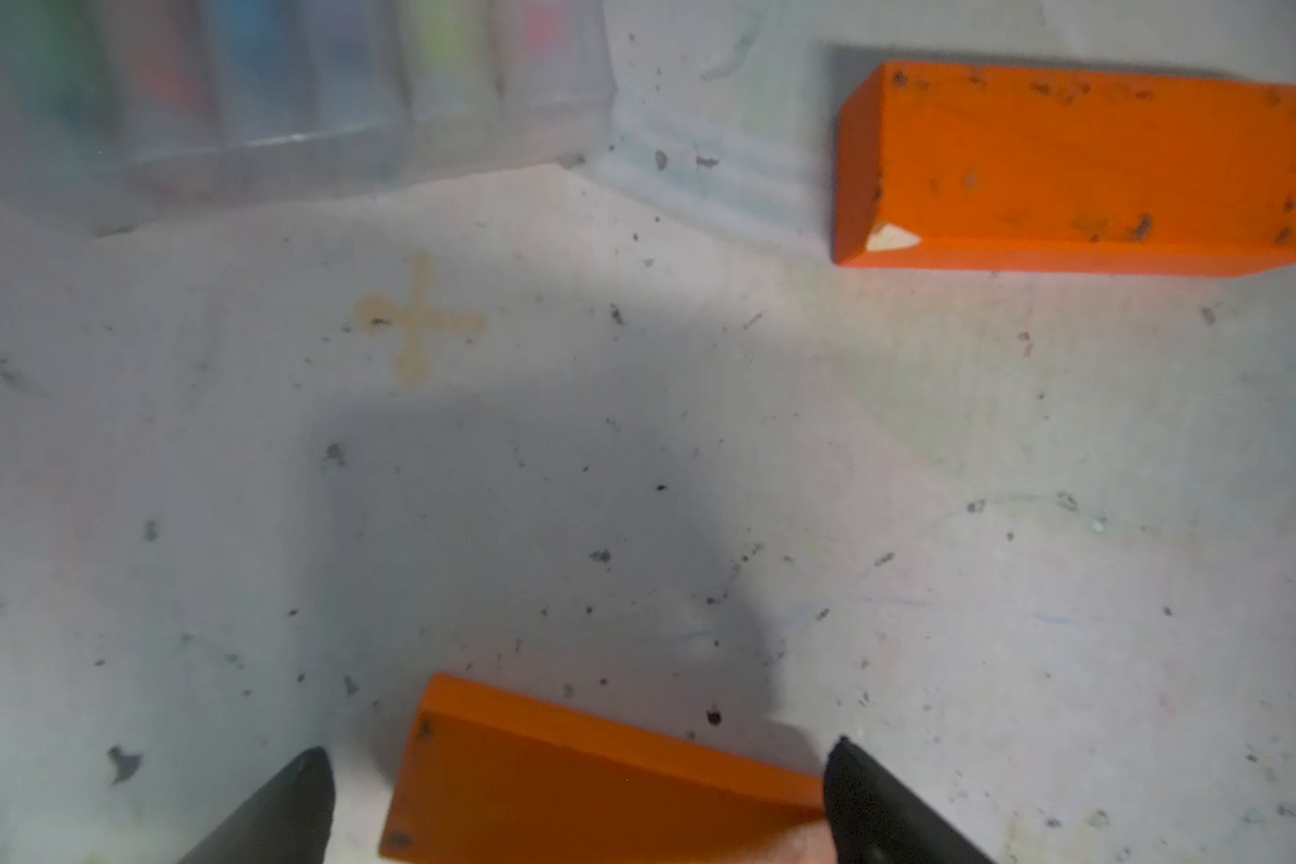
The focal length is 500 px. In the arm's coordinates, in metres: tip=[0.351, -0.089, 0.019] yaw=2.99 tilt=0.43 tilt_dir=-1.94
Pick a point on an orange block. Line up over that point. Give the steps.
Orange block: pixel (540, 794)
Going straight down, the gripper lands at: (576, 754)
Error right in the picture: about -0.007 m
Error up in the picture: about -0.003 m
Picture right, in the arm's axes = (cos(yaw), sin(yaw)) = (cos(2.99), sin(2.99)) = (-0.989, 0.151)
Picture up, in the arm's axes = (-sin(yaw), cos(yaw)) = (-0.151, -0.989)
Move = error right * picture right + error up * picture up = -0.007 * (-0.989, 0.151) + (-0.003) * (-0.151, -0.989) = (0.007, 0.002) m
New position = tip + move = (0.351, -0.089) + (0.007, 0.002) = (0.358, -0.087) m
Length of the move = sqrt(0.007^2 + 0.002^2) = 0.007 m
Lined up before the move (within 0.02 m)? 0.007 < 0.02, so yes
